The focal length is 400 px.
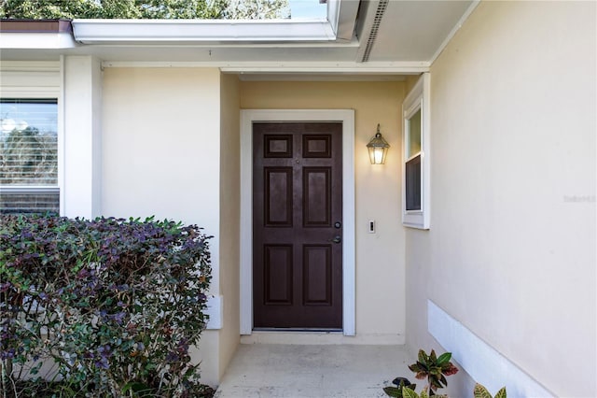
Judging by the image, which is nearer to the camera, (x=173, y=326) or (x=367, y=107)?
(x=173, y=326)

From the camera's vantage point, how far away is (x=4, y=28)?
262 cm

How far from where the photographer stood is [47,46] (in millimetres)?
2639

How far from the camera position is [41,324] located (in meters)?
2.23

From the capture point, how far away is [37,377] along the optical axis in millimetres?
2746

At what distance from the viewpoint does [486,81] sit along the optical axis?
1.97 metres

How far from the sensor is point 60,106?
9.40 ft

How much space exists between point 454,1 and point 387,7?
1.13 feet

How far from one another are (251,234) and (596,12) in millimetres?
3044

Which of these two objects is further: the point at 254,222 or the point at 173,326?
the point at 254,222

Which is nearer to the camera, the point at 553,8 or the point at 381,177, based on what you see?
the point at 553,8

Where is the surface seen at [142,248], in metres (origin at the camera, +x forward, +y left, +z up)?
(2.15, 0.84, -0.26)

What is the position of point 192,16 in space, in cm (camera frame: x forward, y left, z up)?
(739, 195, 335)

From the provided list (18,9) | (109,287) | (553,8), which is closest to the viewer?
(553,8)

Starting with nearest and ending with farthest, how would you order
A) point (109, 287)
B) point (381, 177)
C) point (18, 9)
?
1. point (109, 287)
2. point (381, 177)
3. point (18, 9)

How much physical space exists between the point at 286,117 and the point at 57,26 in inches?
74.8

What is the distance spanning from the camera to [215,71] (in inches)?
117

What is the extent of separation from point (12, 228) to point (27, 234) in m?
0.17

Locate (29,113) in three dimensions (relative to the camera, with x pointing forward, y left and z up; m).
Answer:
(2.98, 1.99, 0.63)

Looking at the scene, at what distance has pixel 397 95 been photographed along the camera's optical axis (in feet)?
12.3

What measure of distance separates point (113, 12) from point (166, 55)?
18.3 ft

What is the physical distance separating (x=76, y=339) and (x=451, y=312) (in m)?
2.10

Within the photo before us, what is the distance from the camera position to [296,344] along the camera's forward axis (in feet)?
12.1
